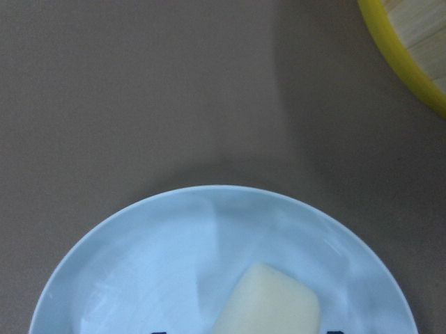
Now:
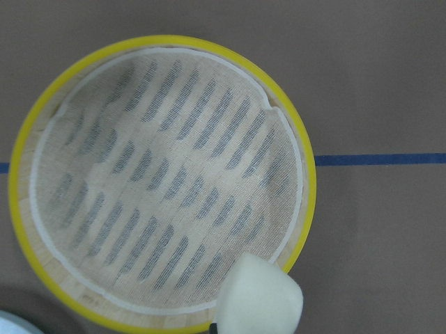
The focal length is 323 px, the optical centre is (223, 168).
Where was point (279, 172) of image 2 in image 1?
out of view
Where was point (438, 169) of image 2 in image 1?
out of view
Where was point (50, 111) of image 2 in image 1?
out of view
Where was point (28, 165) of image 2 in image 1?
out of view
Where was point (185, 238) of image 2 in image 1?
out of view
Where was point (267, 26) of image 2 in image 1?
out of view
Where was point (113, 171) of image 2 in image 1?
out of view
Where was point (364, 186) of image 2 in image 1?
out of view
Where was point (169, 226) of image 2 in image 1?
out of view
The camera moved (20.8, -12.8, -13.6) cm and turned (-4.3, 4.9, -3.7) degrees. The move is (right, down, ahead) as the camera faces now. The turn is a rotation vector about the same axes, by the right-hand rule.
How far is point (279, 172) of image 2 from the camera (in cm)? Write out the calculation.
In image 1: out of view, so can't triangulate
Depth ≈ 26.7 cm
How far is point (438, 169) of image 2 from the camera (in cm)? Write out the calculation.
In image 1: out of view, so can't triangulate
Depth ≈ 29.9 cm
